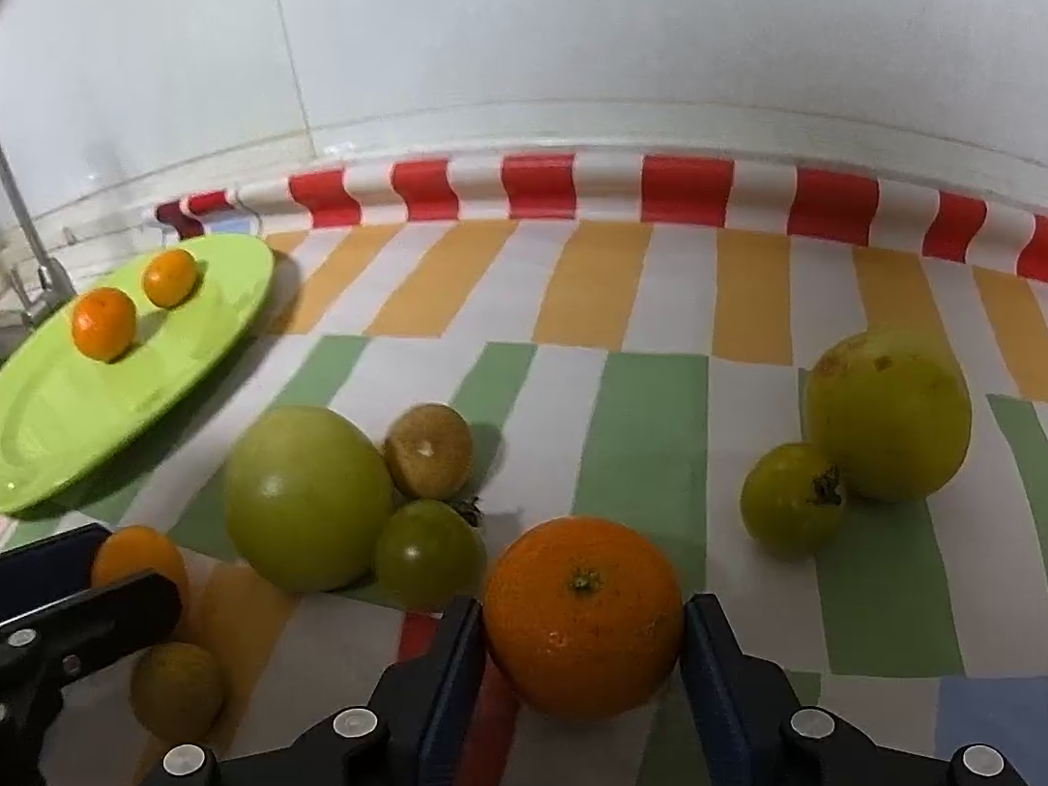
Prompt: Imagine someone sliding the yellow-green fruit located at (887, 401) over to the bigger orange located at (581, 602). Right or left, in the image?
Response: Left

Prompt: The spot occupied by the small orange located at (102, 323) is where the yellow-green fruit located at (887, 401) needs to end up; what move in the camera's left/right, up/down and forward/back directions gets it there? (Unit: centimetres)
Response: 32.1 cm to the left, 5.3 cm up and 9.3 cm forward

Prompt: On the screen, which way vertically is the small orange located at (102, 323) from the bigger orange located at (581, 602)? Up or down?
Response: Up

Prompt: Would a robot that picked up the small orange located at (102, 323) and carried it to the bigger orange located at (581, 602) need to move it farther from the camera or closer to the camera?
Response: Closer

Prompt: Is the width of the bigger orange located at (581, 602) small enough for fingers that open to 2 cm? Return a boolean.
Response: False

